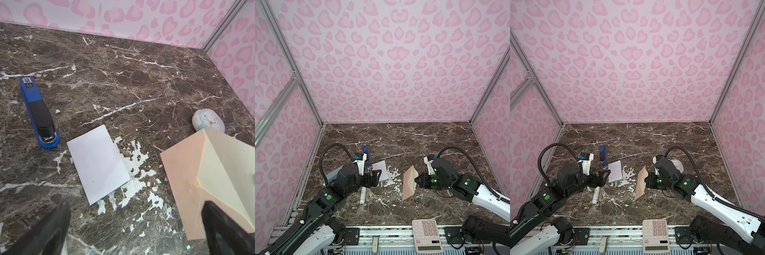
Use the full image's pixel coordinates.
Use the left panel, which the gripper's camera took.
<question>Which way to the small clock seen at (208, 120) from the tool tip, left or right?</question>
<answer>right</answer>
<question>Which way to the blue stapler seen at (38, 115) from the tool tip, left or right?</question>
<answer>left</answer>
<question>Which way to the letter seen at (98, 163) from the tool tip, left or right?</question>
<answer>left</answer>
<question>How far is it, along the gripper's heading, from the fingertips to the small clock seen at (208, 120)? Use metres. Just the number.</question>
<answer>0.341</answer>
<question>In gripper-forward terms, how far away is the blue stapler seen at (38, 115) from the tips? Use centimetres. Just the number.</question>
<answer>16.9</answer>
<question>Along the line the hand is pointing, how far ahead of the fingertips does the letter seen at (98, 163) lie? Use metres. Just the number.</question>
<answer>0.166</answer>
